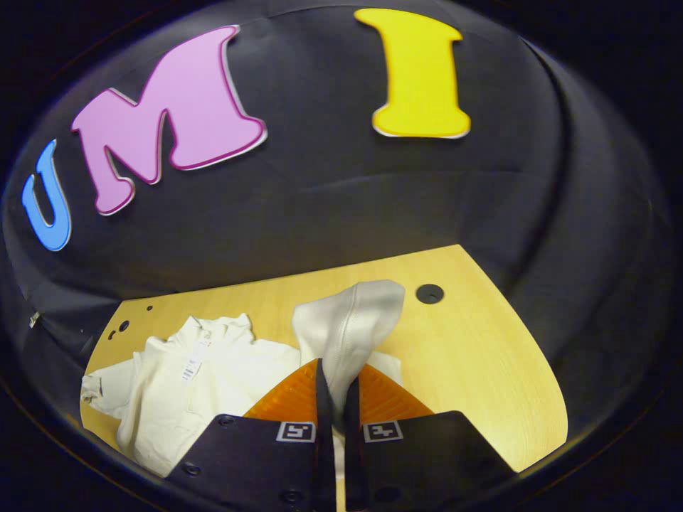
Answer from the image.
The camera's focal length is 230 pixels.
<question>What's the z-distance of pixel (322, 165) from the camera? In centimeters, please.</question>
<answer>32.0</answer>
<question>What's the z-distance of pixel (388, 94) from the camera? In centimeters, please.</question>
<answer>24.0</answer>
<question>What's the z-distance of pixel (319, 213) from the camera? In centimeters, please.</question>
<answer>38.8</answer>
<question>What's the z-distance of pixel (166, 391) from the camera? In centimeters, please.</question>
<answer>24.9</answer>
